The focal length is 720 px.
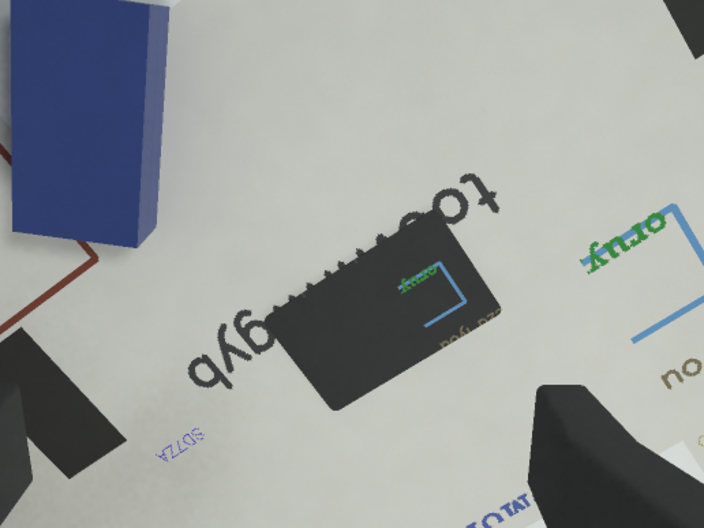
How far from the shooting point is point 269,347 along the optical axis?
306 mm

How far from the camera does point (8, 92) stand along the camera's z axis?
0.890 feet

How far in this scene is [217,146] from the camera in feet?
0.92

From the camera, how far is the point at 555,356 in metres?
0.31

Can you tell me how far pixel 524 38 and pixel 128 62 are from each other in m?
0.14

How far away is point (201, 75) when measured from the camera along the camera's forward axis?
27.0cm

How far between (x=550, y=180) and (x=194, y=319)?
15.6 centimetres

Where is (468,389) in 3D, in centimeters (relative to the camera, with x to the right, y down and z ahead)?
(5.1, 5.5, 31.4)

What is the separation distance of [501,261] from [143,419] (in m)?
0.17

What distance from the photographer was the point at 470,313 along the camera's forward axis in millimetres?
301

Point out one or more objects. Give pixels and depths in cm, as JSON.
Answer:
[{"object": "block", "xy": [86, 115], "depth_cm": 24.6}, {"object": "card", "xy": [384, 311], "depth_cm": 30.1}]

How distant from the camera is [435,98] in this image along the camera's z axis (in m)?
0.27

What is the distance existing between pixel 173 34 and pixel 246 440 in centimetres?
17.4

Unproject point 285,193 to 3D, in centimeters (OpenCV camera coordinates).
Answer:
(-2.6, -2.8, 28.5)

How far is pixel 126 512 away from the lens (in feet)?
1.09
